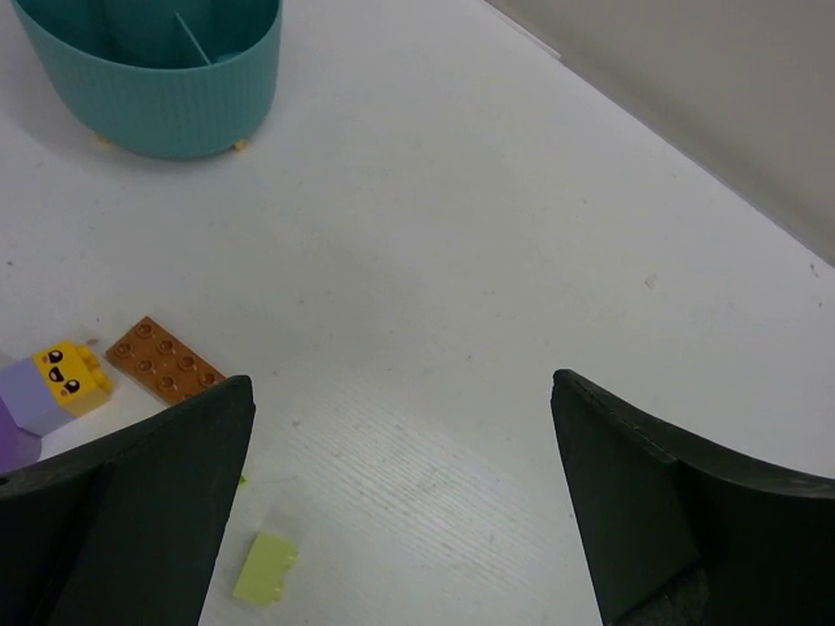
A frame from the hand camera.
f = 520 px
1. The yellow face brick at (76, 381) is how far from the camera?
Approximately 0.266 m.
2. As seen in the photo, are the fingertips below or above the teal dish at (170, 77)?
In the photo, the fingertips are below the teal dish at (170, 77).
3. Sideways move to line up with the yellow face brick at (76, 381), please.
My estimate is 0.174 m to the left.
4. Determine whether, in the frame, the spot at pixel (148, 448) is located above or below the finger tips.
In the frame, the spot at pixel (148, 448) is below the finger tips.
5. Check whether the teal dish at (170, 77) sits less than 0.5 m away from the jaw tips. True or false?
True
